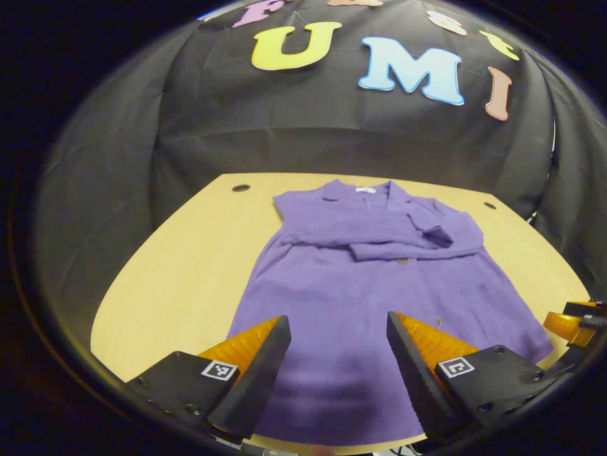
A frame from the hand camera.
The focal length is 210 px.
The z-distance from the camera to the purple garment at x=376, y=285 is 266 millimeters.
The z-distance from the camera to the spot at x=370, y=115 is 550 millimeters.
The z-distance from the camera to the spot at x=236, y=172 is 790 millimeters.
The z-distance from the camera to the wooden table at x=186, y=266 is 320 millimeters.
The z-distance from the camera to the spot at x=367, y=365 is 164 millimeters.
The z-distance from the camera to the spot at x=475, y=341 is 148 millimeters.
